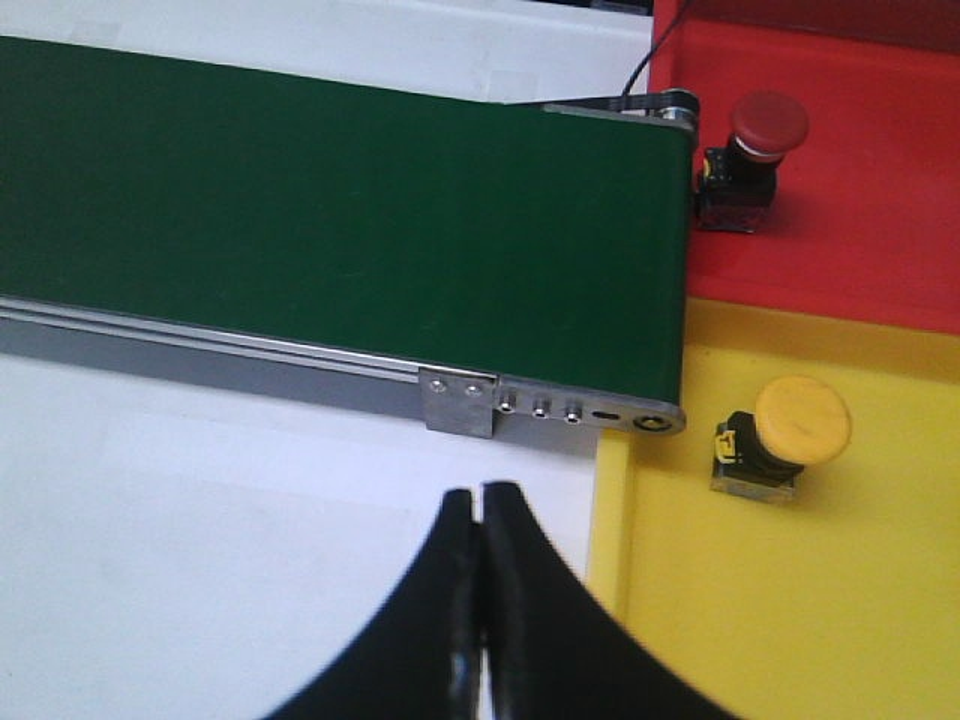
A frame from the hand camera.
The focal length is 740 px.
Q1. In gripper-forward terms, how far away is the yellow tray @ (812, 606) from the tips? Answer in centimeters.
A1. ~17.4 cm

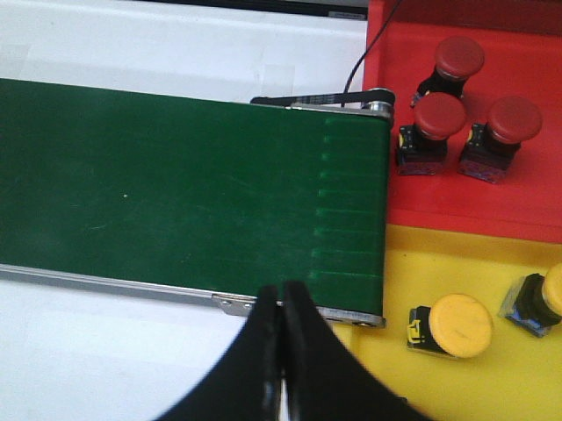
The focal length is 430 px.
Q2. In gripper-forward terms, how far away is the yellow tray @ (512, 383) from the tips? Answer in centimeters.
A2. ~15.4 cm

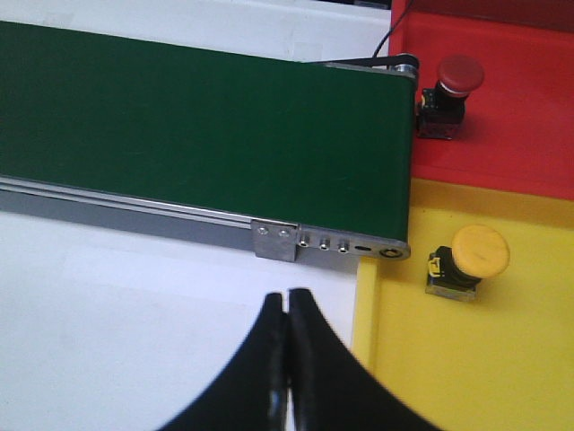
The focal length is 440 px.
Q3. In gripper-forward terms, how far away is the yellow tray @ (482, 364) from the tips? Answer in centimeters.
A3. ~17.4 cm

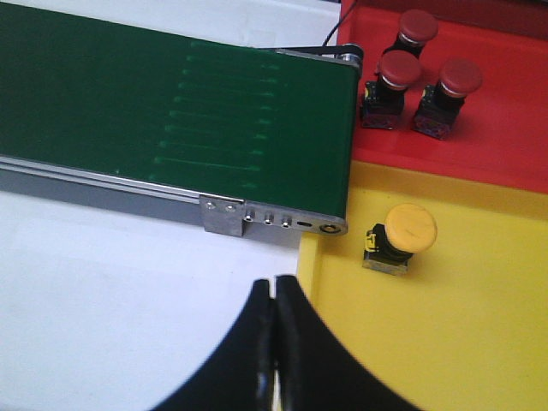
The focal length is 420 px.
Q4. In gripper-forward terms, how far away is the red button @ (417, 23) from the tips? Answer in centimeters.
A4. ~33.8 cm

